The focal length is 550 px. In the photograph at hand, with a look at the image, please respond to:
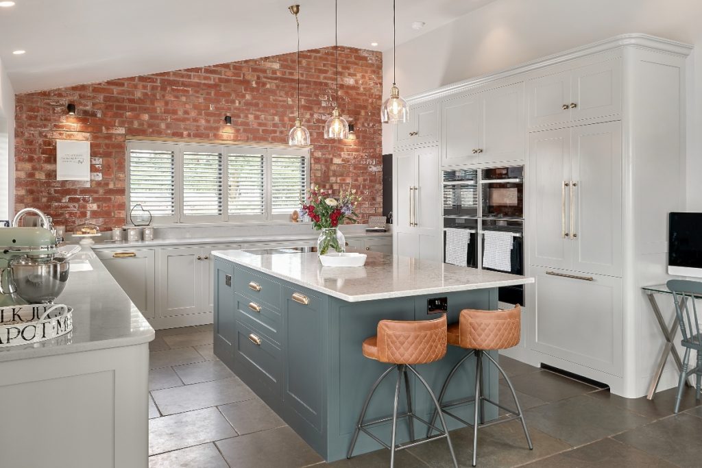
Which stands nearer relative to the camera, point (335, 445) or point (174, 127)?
point (335, 445)

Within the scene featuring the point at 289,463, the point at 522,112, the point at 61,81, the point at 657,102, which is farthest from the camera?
the point at 61,81

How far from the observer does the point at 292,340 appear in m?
3.43

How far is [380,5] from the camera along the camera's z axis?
558 cm

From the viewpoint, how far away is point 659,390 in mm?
4043

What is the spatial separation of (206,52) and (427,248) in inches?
122

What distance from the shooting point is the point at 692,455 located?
302cm

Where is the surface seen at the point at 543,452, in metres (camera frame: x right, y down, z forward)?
(1.07, 1.22, 3.06)

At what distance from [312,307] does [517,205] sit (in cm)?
240

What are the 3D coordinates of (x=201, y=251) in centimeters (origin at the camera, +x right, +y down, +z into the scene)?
(-167, 19, 616)

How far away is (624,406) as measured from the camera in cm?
374

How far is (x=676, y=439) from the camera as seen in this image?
10.6 ft

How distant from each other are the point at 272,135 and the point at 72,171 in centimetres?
238

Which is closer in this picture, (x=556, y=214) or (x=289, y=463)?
(x=289, y=463)

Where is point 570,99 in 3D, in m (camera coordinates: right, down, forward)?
(1.69, -1.04, 4.25)

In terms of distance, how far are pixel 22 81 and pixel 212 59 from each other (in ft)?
6.31

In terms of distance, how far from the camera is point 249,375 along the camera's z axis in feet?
13.7

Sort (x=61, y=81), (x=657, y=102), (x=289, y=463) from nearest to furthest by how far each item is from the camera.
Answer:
1. (x=289, y=463)
2. (x=657, y=102)
3. (x=61, y=81)

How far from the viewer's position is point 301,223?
7.37 m

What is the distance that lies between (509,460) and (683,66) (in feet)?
10.4

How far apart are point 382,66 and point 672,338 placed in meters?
5.39

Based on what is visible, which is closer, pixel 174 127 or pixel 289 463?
pixel 289 463

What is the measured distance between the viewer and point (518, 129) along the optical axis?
471 centimetres
